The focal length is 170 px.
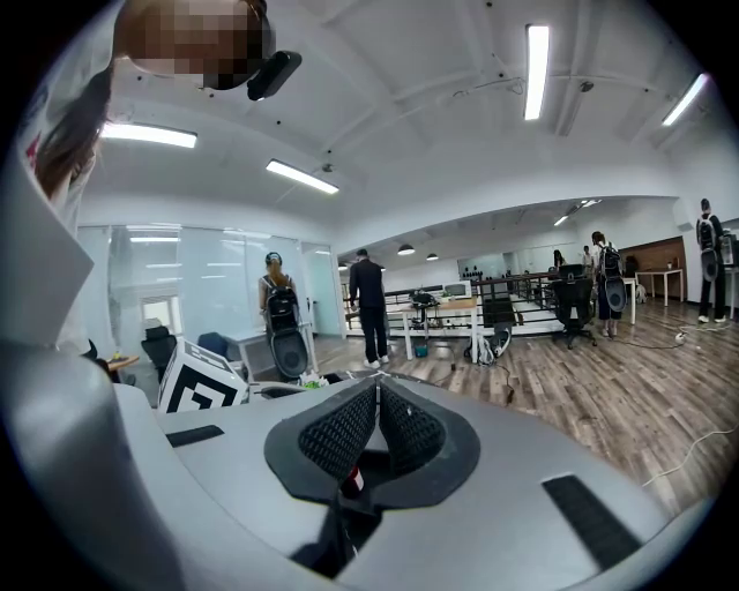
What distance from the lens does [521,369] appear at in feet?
4.88

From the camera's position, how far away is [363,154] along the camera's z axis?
9.193ft

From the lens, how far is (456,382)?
162.1cm

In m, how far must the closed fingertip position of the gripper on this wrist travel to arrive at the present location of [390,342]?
3.49

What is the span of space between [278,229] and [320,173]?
4.440 ft

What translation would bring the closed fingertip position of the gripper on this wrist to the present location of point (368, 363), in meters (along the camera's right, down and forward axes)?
(-0.135, 0.945, 2.305)

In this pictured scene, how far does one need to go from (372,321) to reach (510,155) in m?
3.67

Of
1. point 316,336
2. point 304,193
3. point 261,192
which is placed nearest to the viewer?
point 261,192

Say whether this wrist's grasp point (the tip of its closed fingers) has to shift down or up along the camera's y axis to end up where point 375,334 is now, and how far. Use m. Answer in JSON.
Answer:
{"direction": "down", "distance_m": 0.537}

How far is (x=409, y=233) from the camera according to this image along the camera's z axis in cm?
336.4

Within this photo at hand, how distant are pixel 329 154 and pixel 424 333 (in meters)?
3.93

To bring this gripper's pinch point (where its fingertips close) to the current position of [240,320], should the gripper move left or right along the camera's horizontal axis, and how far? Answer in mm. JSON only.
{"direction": "left", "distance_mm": 2159}

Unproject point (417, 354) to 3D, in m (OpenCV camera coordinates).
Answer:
(0.582, 0.921, 2.515)

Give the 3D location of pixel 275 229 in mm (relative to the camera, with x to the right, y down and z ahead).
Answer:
(-1957, -1230, 2905)

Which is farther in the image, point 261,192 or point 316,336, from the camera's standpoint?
point 316,336

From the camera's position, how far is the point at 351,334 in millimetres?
4453

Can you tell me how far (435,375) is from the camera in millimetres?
1860

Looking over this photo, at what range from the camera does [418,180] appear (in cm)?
302.2

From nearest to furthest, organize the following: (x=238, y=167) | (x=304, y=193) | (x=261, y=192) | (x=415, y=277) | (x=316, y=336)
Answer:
(x=238, y=167) < (x=261, y=192) < (x=304, y=193) < (x=316, y=336) < (x=415, y=277)

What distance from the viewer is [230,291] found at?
221.5cm

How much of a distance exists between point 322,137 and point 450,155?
2.32 metres

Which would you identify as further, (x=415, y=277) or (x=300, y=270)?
(x=415, y=277)

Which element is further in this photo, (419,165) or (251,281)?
(419,165)

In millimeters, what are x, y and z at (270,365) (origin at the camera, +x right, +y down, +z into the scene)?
(-1867, 1236, 2608)

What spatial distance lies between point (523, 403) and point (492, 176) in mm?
3278

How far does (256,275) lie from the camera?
8.484 ft

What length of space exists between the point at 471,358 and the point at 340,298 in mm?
3153
